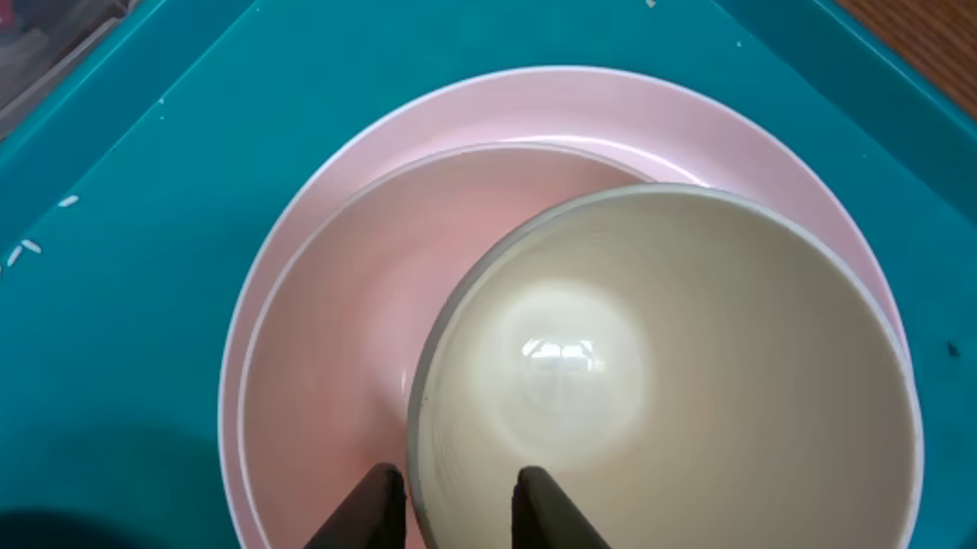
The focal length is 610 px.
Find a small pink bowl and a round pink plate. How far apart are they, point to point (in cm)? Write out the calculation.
Small pink bowl: at (373, 276), depth ≈ 17.3 cm
Round pink plate: at (607, 112), depth ≈ 17.2 cm
Gap in the image plane ≈ 8.1 cm
Depth gap = 17.3 − 17.2 = 0.1 cm
Distance = √(gap in the image plane² + depth gap²) = √(8.1² + 0.1²) = 8.1 cm
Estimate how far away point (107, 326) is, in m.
0.180
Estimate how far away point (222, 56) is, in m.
0.188
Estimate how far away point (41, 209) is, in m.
0.181
